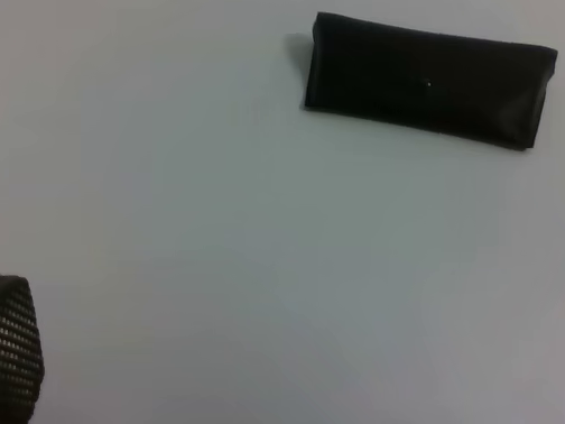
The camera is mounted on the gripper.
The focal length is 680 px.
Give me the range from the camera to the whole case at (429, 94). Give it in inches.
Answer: Approximately 19 inches.
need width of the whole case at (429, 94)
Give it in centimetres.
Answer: Approximately 7 centimetres.
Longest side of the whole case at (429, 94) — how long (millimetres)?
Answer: Approximately 164 millimetres.
